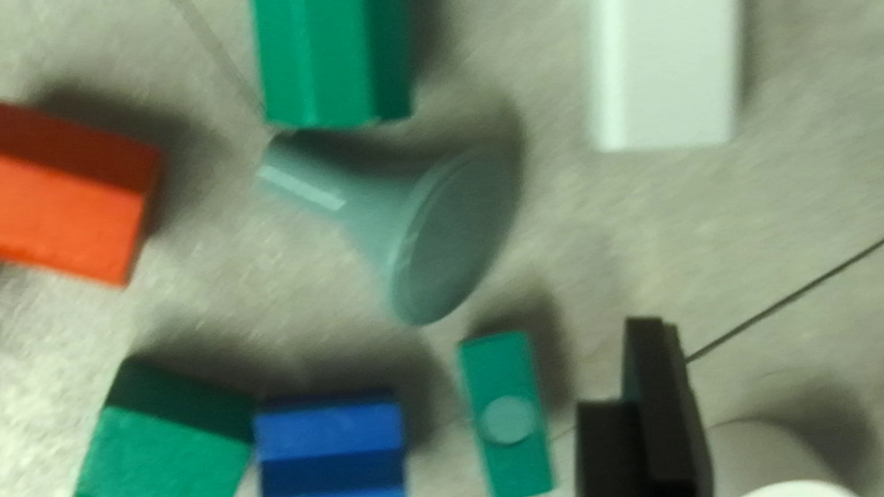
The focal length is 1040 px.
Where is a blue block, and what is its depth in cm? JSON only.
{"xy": [330, 440], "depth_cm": 29.0}
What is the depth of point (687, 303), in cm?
32.8
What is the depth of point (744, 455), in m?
0.33
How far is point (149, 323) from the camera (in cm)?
29.9
